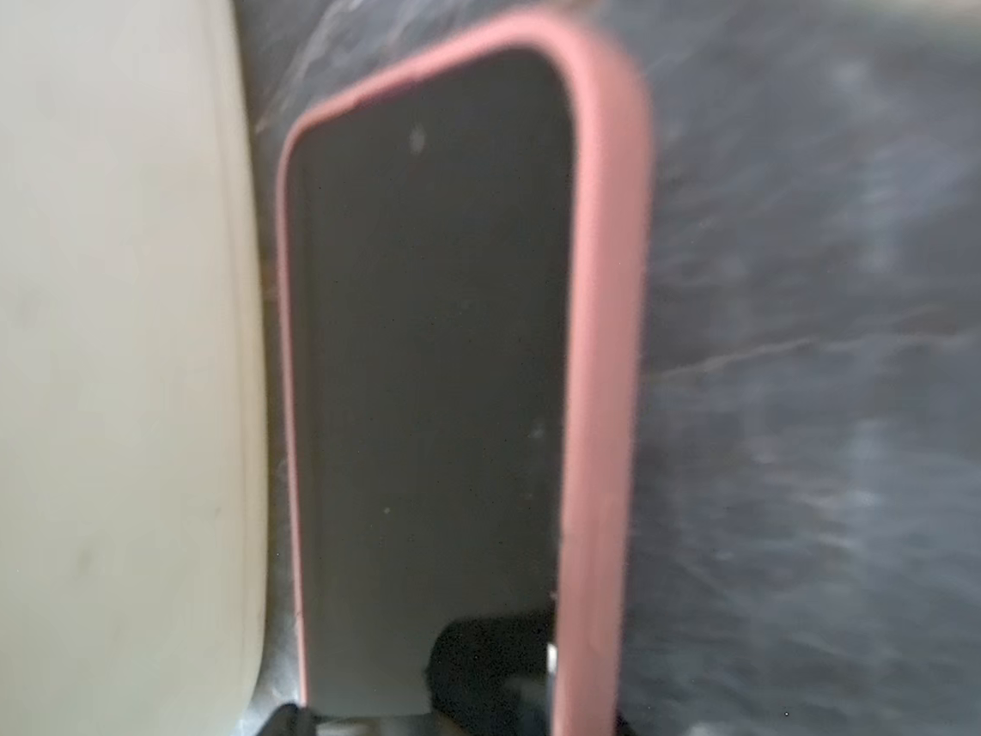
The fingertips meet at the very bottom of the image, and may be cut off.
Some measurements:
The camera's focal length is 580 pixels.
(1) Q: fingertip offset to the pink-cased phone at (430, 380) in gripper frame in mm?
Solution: left 3 millimetres, up 50 millimetres, forward 20 millimetres
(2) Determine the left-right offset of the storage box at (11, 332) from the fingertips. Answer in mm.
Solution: left 60 millimetres
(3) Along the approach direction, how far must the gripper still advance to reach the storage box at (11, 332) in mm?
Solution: 11 millimetres
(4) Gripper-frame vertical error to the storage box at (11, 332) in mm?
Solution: up 61 millimetres
